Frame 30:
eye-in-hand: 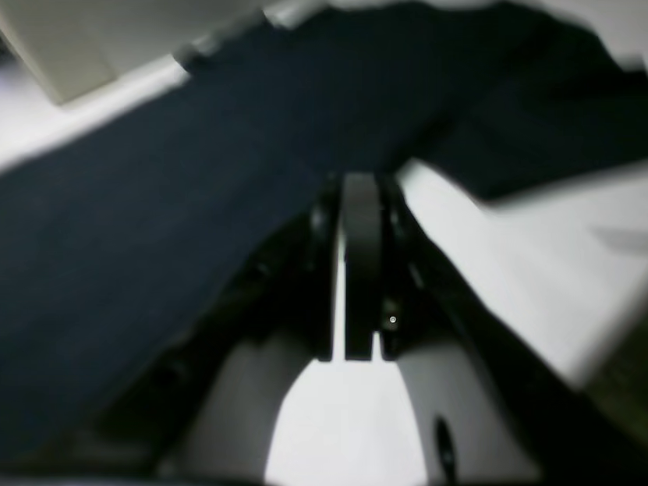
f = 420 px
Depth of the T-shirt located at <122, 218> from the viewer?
422 mm
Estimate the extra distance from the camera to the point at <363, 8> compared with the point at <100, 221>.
266 mm
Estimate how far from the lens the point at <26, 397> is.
283 mm
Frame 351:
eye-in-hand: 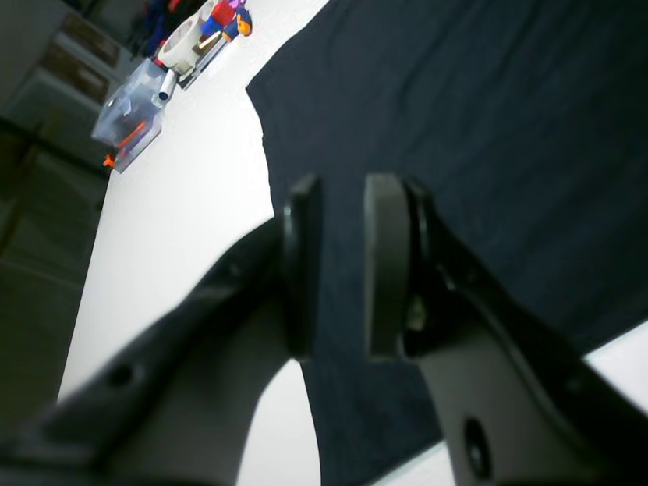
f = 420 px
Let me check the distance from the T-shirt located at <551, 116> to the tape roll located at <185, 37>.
766 mm
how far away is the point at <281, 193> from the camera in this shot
430 mm
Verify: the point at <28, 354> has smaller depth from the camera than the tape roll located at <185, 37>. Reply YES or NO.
NO
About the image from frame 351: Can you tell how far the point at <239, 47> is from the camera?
721 mm
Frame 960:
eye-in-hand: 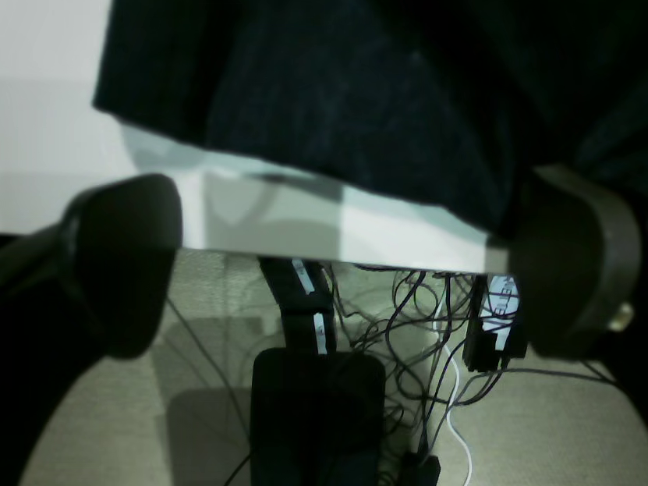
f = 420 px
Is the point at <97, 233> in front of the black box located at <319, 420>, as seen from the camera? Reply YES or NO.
YES
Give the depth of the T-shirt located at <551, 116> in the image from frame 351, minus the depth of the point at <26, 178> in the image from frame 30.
-316 mm
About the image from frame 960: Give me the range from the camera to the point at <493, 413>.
738 mm
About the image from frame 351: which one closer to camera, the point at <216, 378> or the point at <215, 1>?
the point at <216, 378>
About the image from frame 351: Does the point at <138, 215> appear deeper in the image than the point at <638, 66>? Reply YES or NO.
YES
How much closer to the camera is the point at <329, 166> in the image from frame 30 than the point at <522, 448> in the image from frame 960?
375 mm
